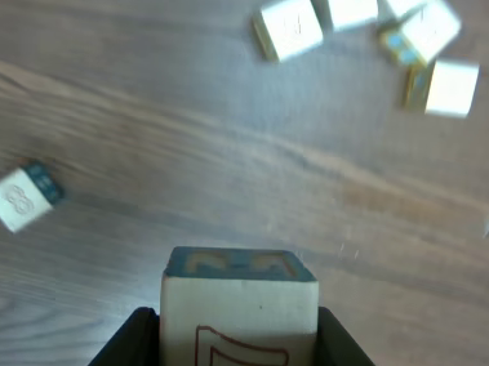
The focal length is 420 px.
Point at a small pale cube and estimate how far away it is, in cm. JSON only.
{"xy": [288, 27], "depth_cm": 25.2}
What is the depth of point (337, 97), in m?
0.293
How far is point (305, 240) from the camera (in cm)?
31.2
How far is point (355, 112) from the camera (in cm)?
29.6
